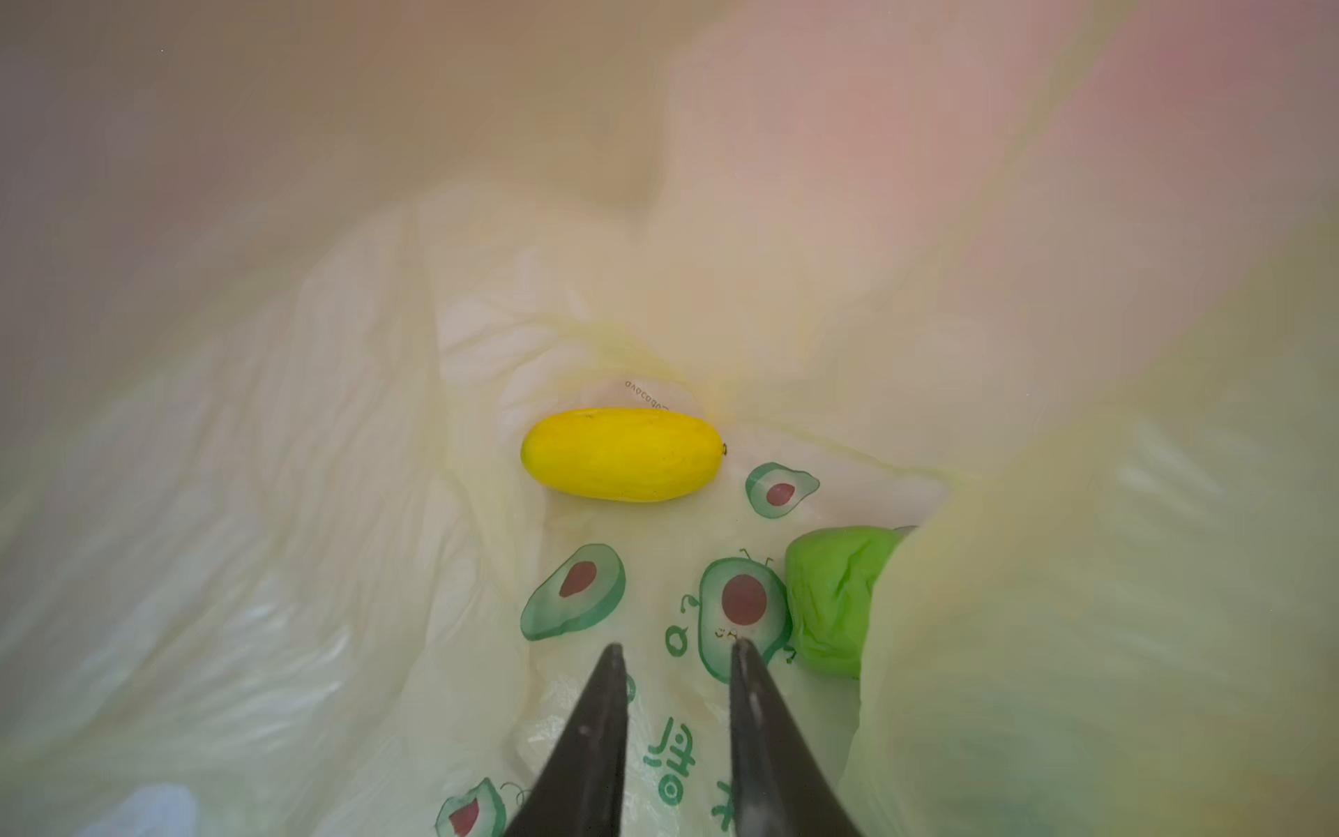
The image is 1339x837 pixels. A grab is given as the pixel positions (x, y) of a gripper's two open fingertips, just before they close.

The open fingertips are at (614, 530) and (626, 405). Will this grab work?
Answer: Yes

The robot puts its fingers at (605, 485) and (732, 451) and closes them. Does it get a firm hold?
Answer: No

